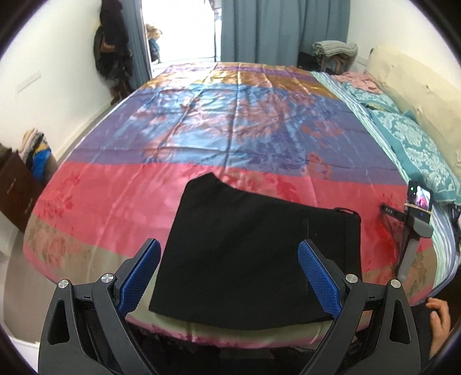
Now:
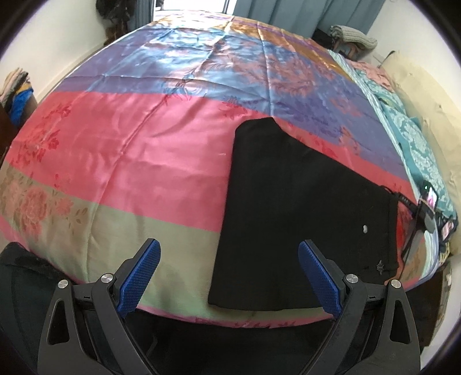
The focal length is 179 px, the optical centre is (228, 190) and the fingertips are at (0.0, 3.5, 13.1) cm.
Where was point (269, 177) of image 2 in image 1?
[198, 224]
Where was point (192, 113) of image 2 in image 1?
[160, 178]
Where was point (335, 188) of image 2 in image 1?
[263, 225]
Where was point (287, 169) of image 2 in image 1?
[215, 216]
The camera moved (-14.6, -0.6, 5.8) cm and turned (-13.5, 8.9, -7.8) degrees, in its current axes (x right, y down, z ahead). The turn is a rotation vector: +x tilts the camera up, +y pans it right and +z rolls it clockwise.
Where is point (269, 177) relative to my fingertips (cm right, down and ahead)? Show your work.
Match in image 1: (198, 224)
Lens distortion: small
Corrected for the turn = (198, 224) rotated by (13.5, -8.9, 7.8) degrees = (167, 176)
Parallax in x = 167 - 269 = -102 px
Pixels from centre = 167 - 228 = -61 px
Depth = (focal length · move right - pixels from centre · move ahead) / parallax = (179 · (-14.6) - (-61) · 5.8) / (-102) = (-2613.4 - (-353.8)) / (-102) = -2259.6 / (-102) = 22.2 cm
Right of the camera ≈ 5.3 cm
Down from the camera ≈ -1.7 cm
Offset = (right, down, depth) - fingertips = (5.3, -1.7, 22.2) - (0.0, 3.5, 13.1) = (5.3, -5.2, 9.1) cm
Between the fingers? no
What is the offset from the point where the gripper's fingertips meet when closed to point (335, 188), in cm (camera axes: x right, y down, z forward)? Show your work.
Match in image 1: (263, 225)
Lens distortion: too large to triangulate
Depth ≈ 22.1 cm
Right of the camera ≈ 15.2 cm
Down from the camera ≈ -0.3 cm
Offset = (right, down, depth) - fingertips = (15.2, -0.3, 22.1) - (0.0, 3.5, 13.1) = (15.2, -3.8, 9.0) cm
Between the fingers? no
